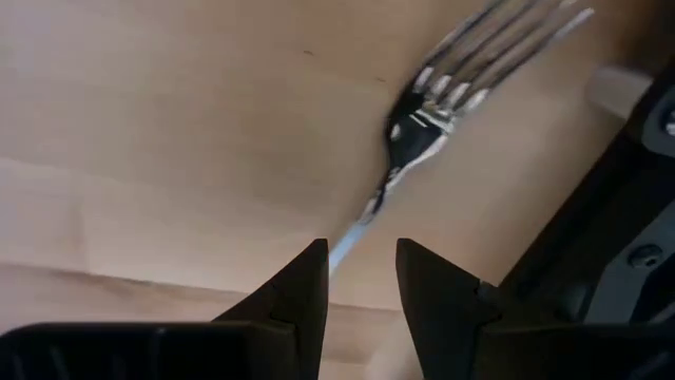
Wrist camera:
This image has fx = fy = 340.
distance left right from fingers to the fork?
2.1 cm to the right
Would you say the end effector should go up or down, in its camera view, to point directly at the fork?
up
